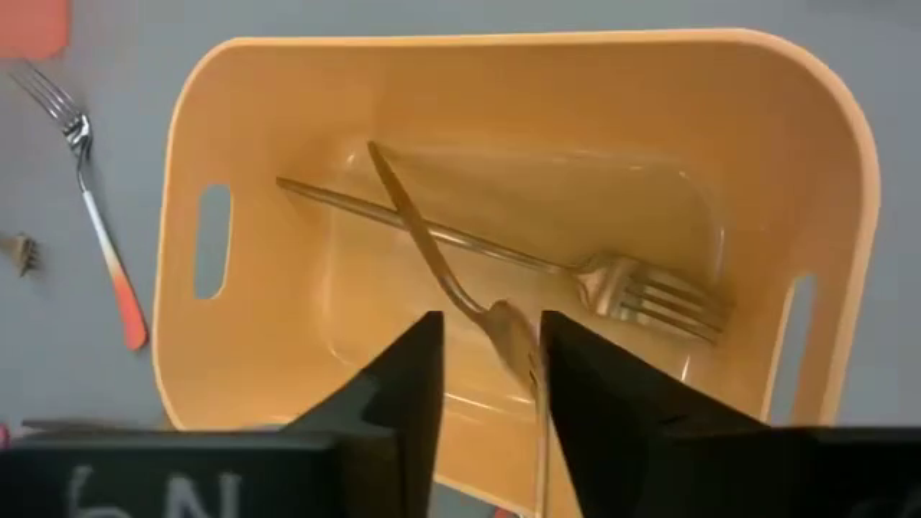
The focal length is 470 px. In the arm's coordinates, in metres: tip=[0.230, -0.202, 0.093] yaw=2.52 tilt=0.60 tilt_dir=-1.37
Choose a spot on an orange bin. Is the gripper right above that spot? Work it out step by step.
Orange bin: at (538, 124)
Going straight down, the gripper lands at: (580, 306)
Offset right in the image ~ -0.007 m
Offset up in the image ~ 0.065 m
Image right, in the arm's axes = (cos(yaw), sin(yaw)) = (cos(2.52), sin(2.52)) = (-0.813, 0.582)
Image up, in the arm's axes = (-sin(yaw), cos(yaw)) = (-0.582, -0.813)
Move = offset right * image right + offset up * image up = -0.007 * (-0.813, 0.582) + 0.065 * (-0.582, -0.813) = (-0.032, -0.057) m
Target = tip + move = (0.230, -0.202) + (-0.032, -0.057) = (0.198, -0.259) m
Length of the move = sqrt((-0.032)**2 + (-0.057)**2) = 0.065 m
Lined up (within 0.02 m)? 0.065 >= 0.02, so no
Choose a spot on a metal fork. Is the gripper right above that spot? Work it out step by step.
Metal fork: at (68, 115)
Going straight down, the gripper lands at: (580, 306)
Offset right in the image ~ -0.348 m
Offset up in the image ~ 0.122 m
Image right, in the arm's axes = (cos(yaw), sin(yaw)) = (cos(2.52), sin(2.52)) = (-0.813, 0.582)
Image up, in the arm's axes = (-sin(yaw), cos(yaw)) = (-0.582, -0.813)
Move = offset right * image right + offset up * image up = -0.348 * (-0.813, 0.582) + 0.122 * (-0.582, -0.813) = (0.212, -0.302) m
Target = tip + move = (0.230, -0.202) + (0.212, -0.302) = (0.442, -0.504) m
Length of the move = sqrt(0.212**2 + (-0.302)**2) = 0.369 m
Lined up (within 0.02 m)? 0.369 >= 0.02, so no
